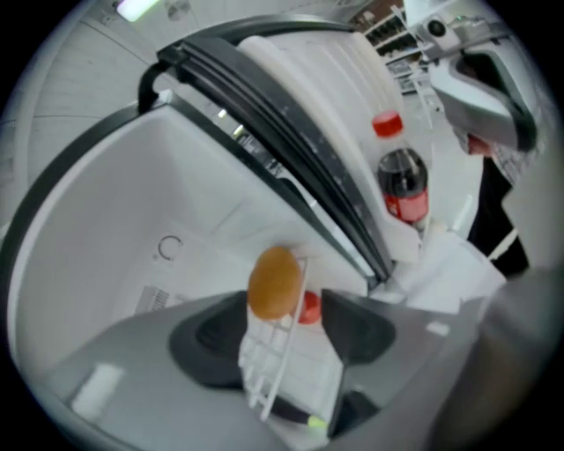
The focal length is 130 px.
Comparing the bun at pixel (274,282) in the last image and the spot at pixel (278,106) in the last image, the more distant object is the bun at pixel (274,282) in the last image.
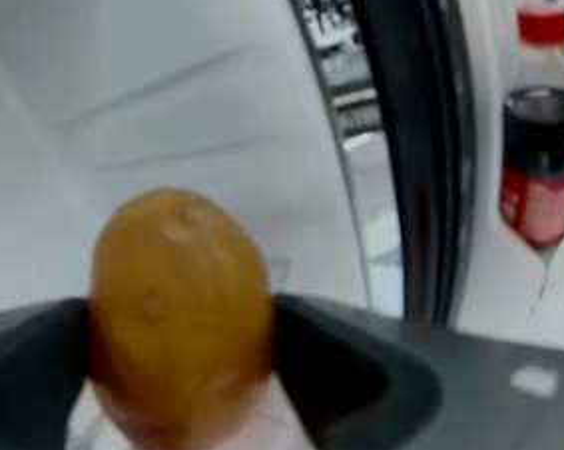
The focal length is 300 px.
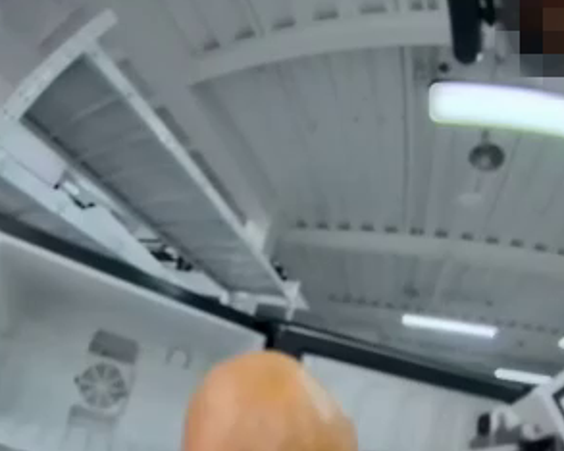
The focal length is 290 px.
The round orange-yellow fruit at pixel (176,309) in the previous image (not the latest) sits 7.5 centimeters from the camera.
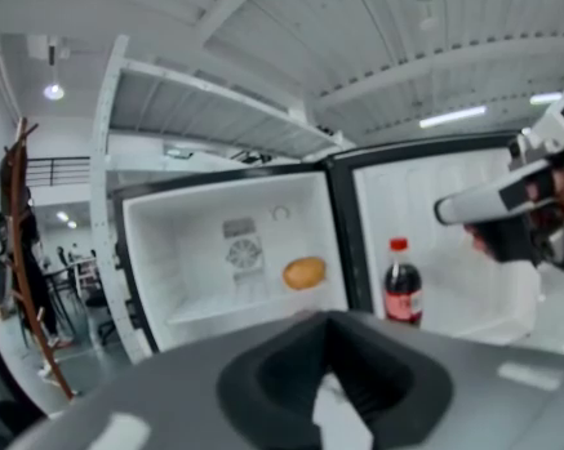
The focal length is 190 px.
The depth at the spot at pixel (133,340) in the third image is 46.1 centimeters.
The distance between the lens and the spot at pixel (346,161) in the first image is 10.4 centimeters.
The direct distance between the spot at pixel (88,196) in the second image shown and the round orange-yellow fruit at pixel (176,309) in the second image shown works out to 18.9 centimeters.
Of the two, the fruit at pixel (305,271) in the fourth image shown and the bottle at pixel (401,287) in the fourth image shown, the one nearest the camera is the bottle.
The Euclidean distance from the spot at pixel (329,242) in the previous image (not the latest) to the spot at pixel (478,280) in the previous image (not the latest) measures 176.5 centimeters.
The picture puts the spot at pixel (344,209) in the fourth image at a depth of 31.6 centimeters.
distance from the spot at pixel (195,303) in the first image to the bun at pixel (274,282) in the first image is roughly 8.8 centimeters
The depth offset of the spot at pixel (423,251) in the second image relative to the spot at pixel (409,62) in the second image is 6.5 centimeters.
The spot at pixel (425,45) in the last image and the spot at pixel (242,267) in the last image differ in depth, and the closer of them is the spot at pixel (242,267) in the last image.
